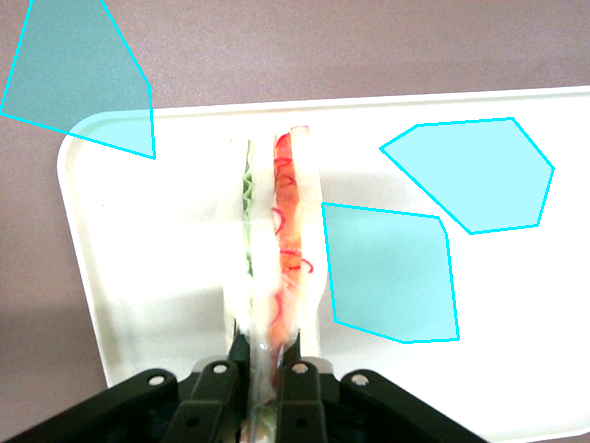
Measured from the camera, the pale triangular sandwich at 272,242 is 0.16 m away.
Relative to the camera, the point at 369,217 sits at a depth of 0.23 m.
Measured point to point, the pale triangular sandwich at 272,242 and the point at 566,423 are 0.31 m apart.
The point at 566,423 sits 0.29 m from the camera.
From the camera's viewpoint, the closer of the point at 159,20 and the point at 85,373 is the point at 159,20.
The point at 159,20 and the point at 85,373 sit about 0.23 m from each other.
